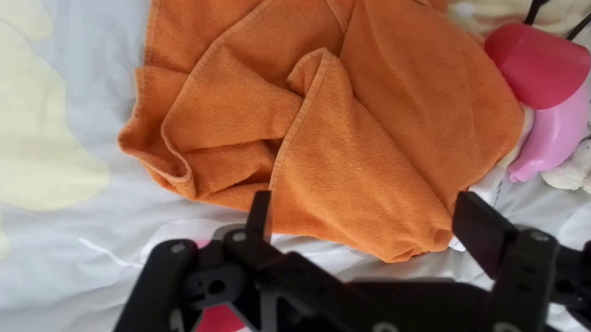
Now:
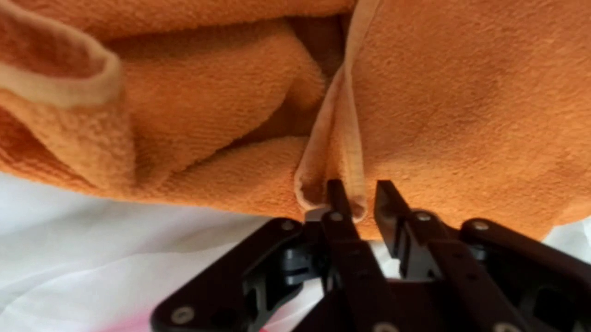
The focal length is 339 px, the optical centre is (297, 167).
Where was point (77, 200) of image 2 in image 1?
[183, 196]
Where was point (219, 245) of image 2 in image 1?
[233, 221]
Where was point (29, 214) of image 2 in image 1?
[168, 199]
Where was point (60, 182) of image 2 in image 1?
[177, 192]
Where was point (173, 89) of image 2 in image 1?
[214, 164]
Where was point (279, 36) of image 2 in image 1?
[256, 145]
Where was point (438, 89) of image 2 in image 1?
[316, 174]
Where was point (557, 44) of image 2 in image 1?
[360, 165]
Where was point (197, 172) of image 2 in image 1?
[220, 193]
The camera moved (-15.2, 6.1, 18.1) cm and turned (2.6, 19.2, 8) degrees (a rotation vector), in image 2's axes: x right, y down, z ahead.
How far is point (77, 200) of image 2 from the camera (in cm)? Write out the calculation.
Match in image 1: (183, 196)
Lens distortion: small
Corrected for the turn = (183, 196) rotated by (-2.6, -19.2, -8) degrees = (41, 247)
Shift in y = 247 − 200 = 47 px
Pixels from centre = 247 − 167 = 80 px
Depth = (focal length × move down − pixels from centre × move ahead) / shift = (339 × 6.1 − 80 × 18.1) / 47 = (2067.9 − 1448) / 47 = 619.9 / 47 = 13.2 cm
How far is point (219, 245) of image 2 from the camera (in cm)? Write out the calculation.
Match in image 1: (233, 221)
Lens distortion: small
Corrected for the turn = (233, 221) rotated by (-2.6, -19.2, -8) degrees = (112, 263)
Shift in x = 112 − 219 = -107 px
Pixels from centre = 112 − 297 = -185 px
Depth = (focal length × move right − pixels from centre × move ahead) / shift = (339 × (-15.2) − (-185) × 18.1) / (-107) = (-5152.8 − (-3348.5)) / (-107) = -1804.3 / (-107) = 16.9 cm
